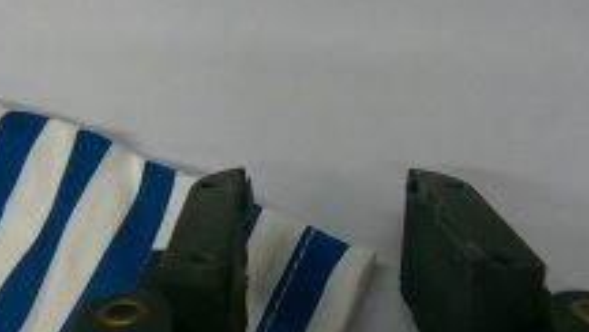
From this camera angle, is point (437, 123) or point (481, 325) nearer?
point (481, 325)

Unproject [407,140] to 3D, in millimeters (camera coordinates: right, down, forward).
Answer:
(22, -5, 119)

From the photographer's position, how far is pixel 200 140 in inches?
4.99

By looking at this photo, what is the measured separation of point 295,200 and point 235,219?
36 millimetres

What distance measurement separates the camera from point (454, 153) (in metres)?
0.116

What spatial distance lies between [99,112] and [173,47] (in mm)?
22

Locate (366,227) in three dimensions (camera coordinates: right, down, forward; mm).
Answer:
(14, 12, 114)

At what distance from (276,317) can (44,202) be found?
5.6 cm

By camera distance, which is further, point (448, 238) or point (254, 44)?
point (254, 44)

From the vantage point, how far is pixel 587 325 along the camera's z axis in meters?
0.066

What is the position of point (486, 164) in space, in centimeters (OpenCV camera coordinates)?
(3.7, 0.0, 11.4)

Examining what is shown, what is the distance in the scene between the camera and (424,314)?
86mm

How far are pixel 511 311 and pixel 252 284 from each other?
54 mm

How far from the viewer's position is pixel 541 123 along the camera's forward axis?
0.378 feet

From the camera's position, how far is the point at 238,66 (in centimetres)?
13.1

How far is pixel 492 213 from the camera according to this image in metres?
0.081

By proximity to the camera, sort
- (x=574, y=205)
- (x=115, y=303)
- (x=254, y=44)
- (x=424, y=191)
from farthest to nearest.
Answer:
1. (x=254, y=44)
2. (x=574, y=205)
3. (x=424, y=191)
4. (x=115, y=303)

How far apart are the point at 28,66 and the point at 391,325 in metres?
0.104

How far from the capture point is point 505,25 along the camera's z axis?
124 millimetres

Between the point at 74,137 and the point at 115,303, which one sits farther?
the point at 74,137

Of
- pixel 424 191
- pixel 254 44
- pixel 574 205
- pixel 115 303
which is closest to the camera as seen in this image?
pixel 115 303

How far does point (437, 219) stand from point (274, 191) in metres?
0.046

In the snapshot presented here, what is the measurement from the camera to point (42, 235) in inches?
4.82
